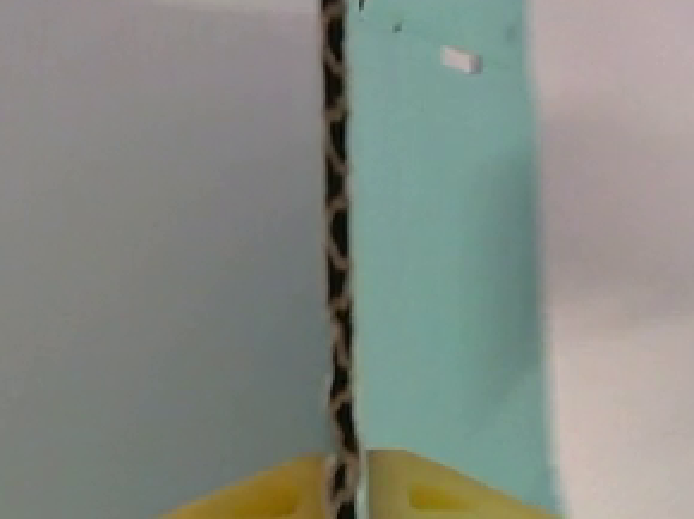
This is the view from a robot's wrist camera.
distance the surface at 288,108 to the surface at 156,465 = 6 inches.
depth excess of the surface at 116,216 over the surface at 391,460 = 8 inches.
the surface at 116,216 ↔ the surface at 192,211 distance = 1 inch.
